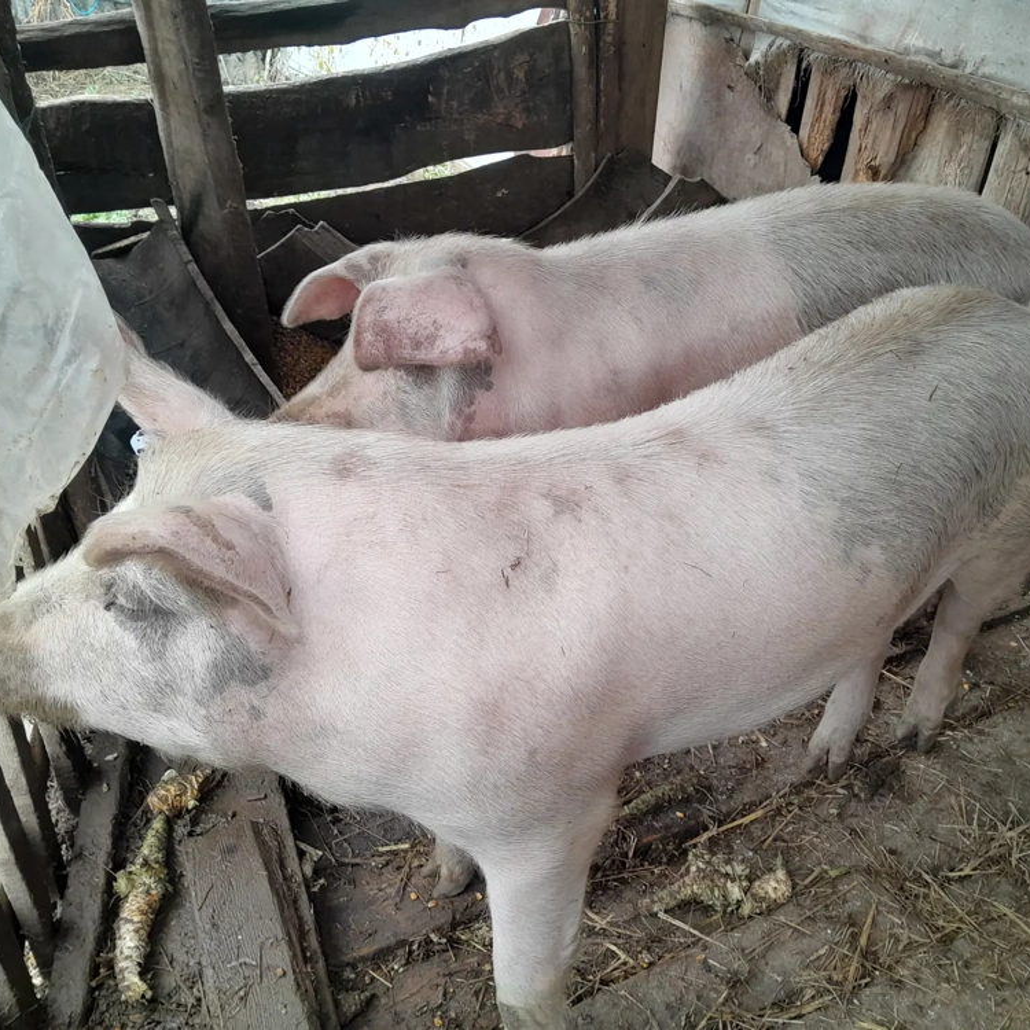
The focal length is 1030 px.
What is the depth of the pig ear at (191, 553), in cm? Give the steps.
Edges: (82, 544), (296, 623)
Physical size ≈ 16.1 cm
Apparent size = √((296 - 82)² + (623 - 544)²) = 228 px
Depth = focal length × physical size / apparent size = 1030 × 16.1 / 228 = 72.7 cm
